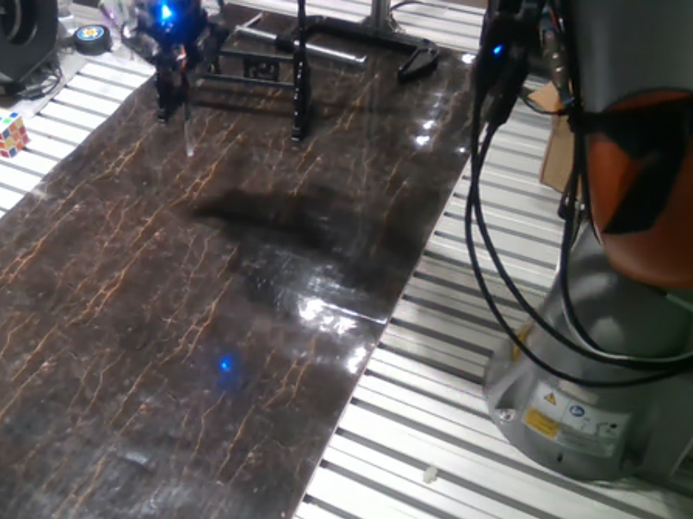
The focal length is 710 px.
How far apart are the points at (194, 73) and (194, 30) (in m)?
0.08
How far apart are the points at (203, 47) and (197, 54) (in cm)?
1.3
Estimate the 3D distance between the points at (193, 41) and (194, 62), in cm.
3.8
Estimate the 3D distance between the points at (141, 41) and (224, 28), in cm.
10.2
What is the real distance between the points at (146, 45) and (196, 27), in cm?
7.7
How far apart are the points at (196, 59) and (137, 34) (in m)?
0.08
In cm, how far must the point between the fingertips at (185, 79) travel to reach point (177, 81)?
1.8
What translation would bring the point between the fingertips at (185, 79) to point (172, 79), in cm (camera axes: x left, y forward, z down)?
1.5, -1.1, 0.3
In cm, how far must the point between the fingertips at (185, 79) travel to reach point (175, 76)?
2.5
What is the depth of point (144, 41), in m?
0.88
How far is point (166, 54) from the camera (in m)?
0.88
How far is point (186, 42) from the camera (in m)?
0.85
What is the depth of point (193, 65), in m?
0.90
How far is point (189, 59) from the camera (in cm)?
89.2
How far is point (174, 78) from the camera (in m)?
0.93
